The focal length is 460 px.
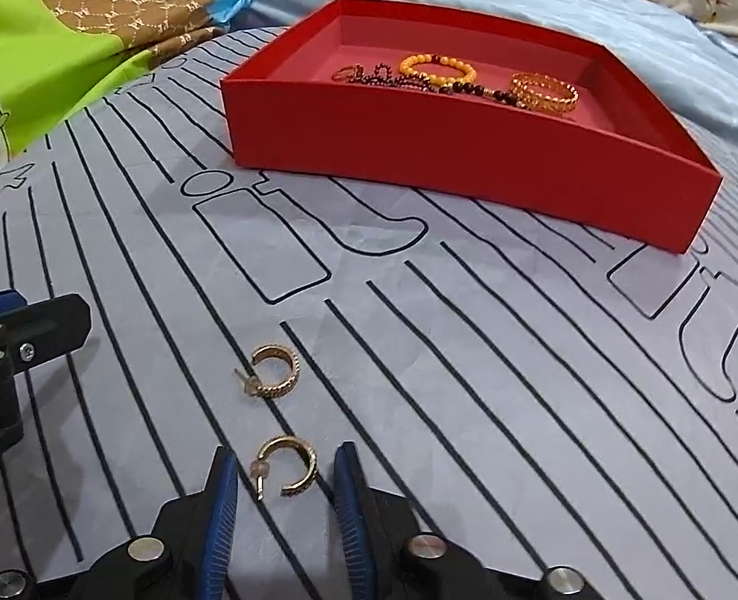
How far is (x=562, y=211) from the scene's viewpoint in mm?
203

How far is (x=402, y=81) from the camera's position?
0.944 feet

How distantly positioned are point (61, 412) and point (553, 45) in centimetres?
43.1

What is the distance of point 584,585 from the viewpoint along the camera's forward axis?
6.5cm

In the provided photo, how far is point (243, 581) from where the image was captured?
9.9 cm

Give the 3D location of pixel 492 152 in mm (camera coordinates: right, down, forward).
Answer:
(55, -64, 190)

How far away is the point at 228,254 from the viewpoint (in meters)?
0.180

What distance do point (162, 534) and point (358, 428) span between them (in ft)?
0.226

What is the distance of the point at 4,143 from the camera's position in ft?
0.939

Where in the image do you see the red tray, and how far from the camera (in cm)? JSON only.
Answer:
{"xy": [433, 146], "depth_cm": 19.5}

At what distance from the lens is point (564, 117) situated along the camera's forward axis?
0.297 m

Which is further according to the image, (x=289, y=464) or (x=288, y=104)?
(x=288, y=104)

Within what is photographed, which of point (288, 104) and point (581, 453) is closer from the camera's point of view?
point (581, 453)

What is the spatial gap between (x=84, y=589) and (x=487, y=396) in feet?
0.405

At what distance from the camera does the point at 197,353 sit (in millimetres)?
147

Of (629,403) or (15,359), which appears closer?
(15,359)

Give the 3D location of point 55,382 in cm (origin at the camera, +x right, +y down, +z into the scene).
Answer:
(-11.0, 2.7, 13.4)

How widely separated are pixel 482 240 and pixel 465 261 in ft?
0.055
